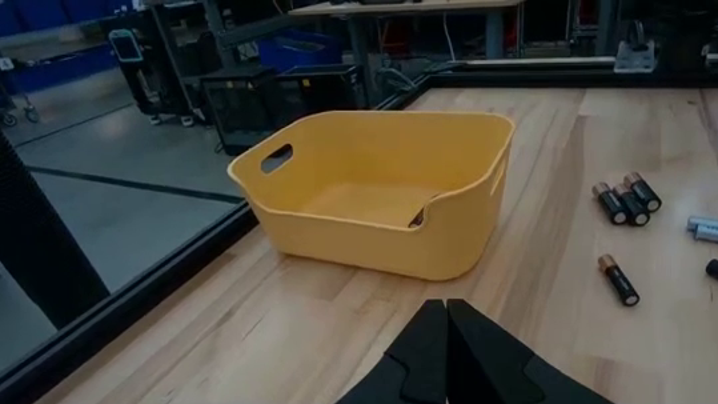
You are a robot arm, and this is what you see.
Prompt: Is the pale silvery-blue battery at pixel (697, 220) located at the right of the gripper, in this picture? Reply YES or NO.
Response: YES.

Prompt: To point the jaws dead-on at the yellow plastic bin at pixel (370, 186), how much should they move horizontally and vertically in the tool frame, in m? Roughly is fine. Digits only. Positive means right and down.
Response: -0.04, 0.04

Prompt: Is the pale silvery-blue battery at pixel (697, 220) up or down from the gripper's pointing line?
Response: down

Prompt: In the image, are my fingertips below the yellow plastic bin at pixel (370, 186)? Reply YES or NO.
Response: YES.

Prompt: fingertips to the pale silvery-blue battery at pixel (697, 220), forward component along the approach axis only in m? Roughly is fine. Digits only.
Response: 0.21

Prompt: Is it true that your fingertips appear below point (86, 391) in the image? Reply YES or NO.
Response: NO.

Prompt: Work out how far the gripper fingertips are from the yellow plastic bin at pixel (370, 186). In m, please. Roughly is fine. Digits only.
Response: 0.33

